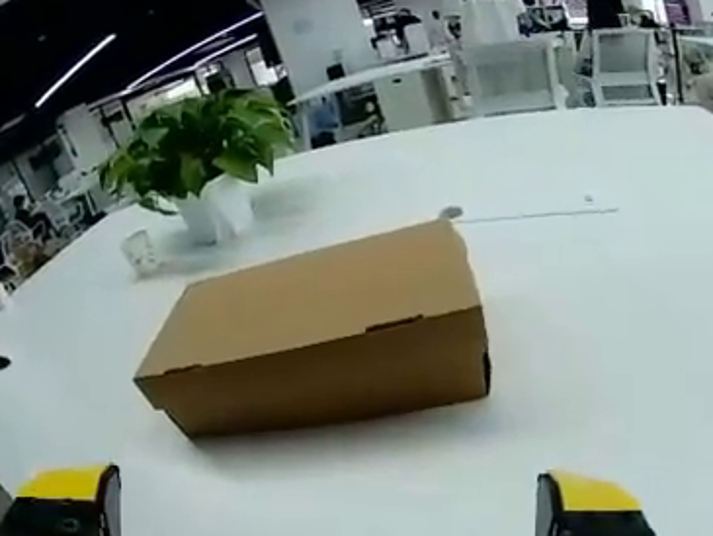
### Depth reading at the closed brown cardboard shoe box @ column 325, row 329?
29.4 cm

### Depth reading at the surface at column 151, row 222?
120.2 cm

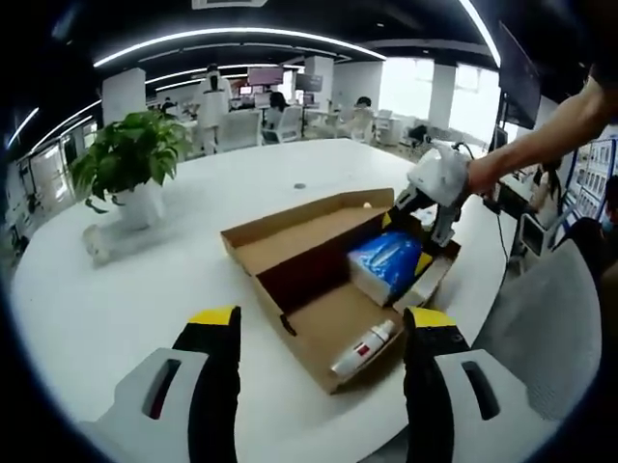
### Depth reading at the blue soft tissue pack @ column 386, row 260?
30.2 cm

### Depth reading at the red label @ column 363, row 349?
21.1 cm

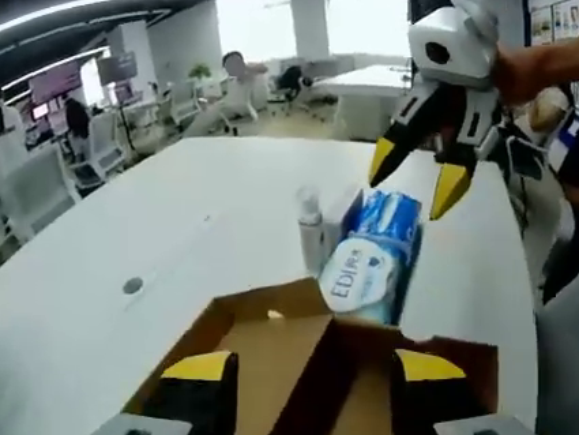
### Depth reading at the surface at column 363, row 107?
226.2 cm

### Depth reading at the surface at column 247, row 382?
22.2 cm

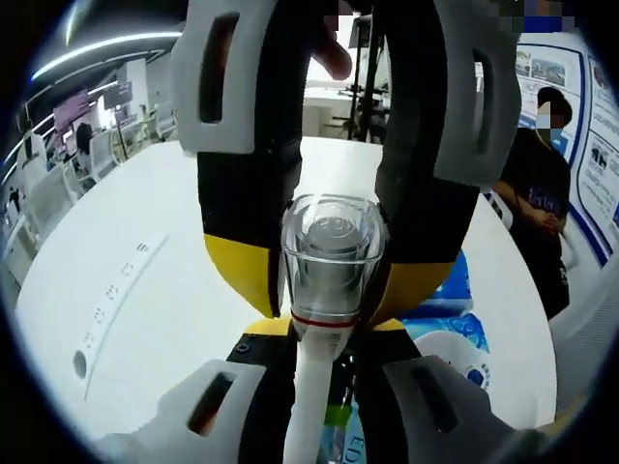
### Depth reading at the surface at column 278, row 327?
8.9 cm

### Depth reading at the surface at column 198, row 130?
3.7 cm

